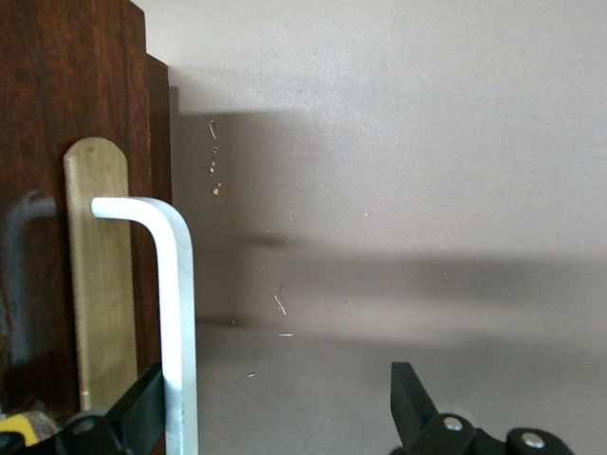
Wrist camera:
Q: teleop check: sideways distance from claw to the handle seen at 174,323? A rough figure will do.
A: Left 4 cm.
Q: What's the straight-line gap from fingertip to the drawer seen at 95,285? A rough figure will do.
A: About 9 cm.
